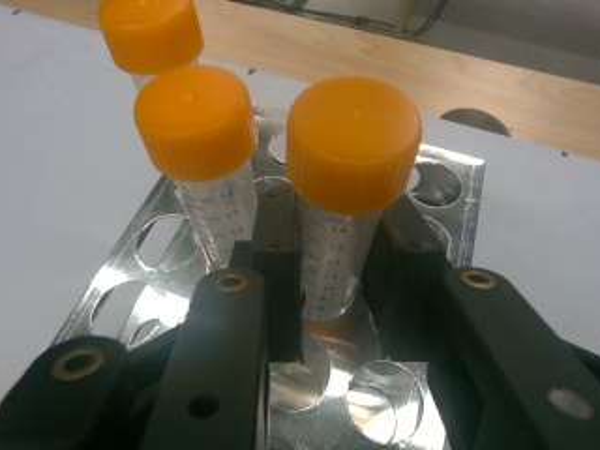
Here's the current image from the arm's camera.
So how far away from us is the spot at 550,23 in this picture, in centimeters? 149.1 cm
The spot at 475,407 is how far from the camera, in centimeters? 6.3 cm
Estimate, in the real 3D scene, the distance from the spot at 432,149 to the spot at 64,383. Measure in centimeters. 12.7 cm
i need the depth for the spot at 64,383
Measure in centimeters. 5.3 cm
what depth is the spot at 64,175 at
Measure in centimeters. 22.8 cm
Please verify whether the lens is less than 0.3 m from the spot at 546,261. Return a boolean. true
